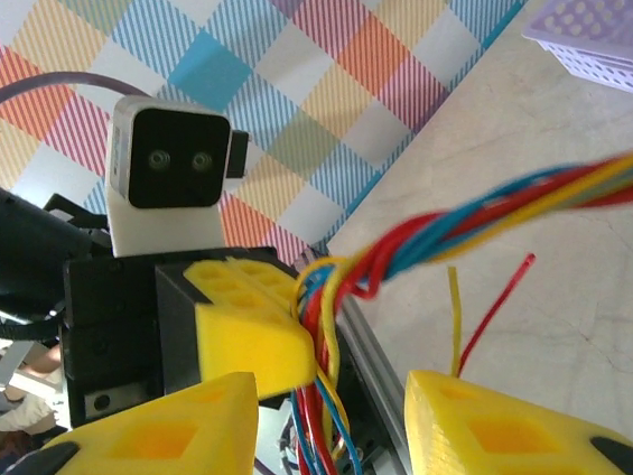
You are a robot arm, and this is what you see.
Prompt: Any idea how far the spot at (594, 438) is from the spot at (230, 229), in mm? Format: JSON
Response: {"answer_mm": 695}

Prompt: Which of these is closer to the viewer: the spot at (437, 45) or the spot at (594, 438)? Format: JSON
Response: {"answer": "spot at (594, 438)"}

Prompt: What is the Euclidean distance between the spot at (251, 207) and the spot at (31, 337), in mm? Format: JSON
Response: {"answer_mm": 520}

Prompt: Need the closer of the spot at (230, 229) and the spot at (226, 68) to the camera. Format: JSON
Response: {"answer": "spot at (226, 68)"}

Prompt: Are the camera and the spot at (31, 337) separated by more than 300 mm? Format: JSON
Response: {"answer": false}

